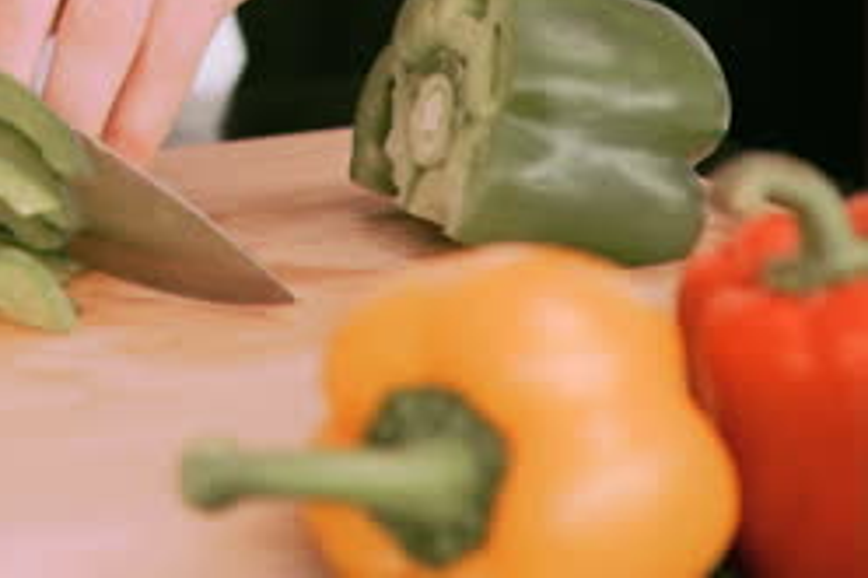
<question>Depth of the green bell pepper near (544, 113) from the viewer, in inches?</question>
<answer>44.9 inches</answer>
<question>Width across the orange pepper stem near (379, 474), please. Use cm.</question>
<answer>2.5 centimetres</answer>
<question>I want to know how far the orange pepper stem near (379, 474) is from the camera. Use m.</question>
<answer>0.828 metres</answer>
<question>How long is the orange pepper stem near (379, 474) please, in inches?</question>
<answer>2.4 inches</answer>
